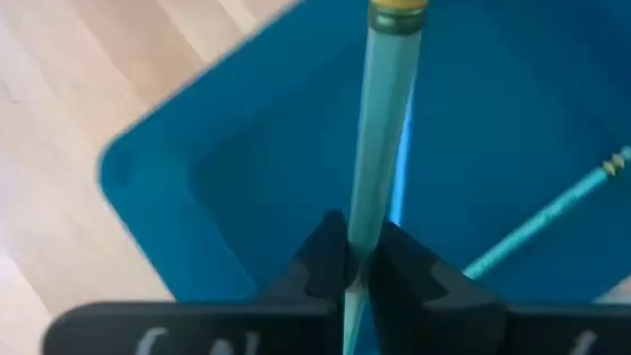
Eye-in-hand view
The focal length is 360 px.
### Camera-to-spot at column 213, row 331 range? Use a full sentence.
The spot at column 213, row 331 has a depth from the camera of 0.034 m.

### What distance is the spot at column 498, row 19 from the camera at? Use a full sentence.
The picture puts the spot at column 498, row 19 at a depth of 0.220 m.

### depth from camera for the teal pencil at column 385, row 118
Use a full sentence.
The depth of the teal pencil at column 385, row 118 is 0.063 m.

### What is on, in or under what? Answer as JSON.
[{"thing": "blue tray", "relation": "on", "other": "wooden surface"}, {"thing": "glittery teal stick", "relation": "in", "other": "blue tray"}, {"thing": "light blue stick", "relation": "in", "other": "blue tray"}, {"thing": "teal stick with gold end", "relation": "in", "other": "black gripper"}]

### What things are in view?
blue tray, teal pencil-like sticks, light blue stick, black gripper, wooden surface

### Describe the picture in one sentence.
A black gripper holds a teal pencil-like stick above a blue tray on a light wooden surface, with more slim sticks lying in the tray.

